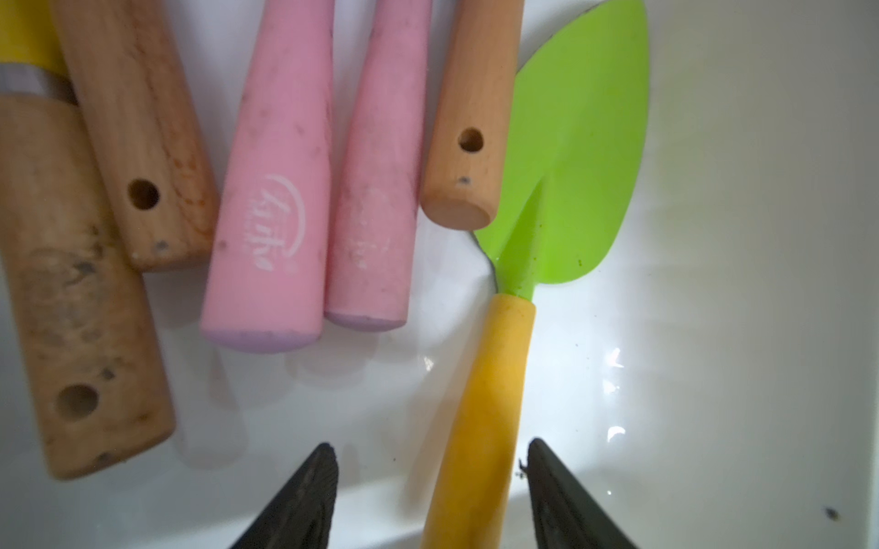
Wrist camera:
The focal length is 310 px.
The wooden handle located at (470, 120) is the target; the vertical direction the green shovel located at (536, 248) needs to travel in the image is up.
Horizontal side of the fingertips where the green shovel located at (536, 248) appears: right
To align with the gripper, the blade located at (580, 142) must be shifted in the image frame to the left.
The vertical direction in the picture that takes the blade located at (580, 142) to the green shovel located at (536, 248) is down.
The gripper backs away from the wooden handle located at (470, 120) by moving to the left.
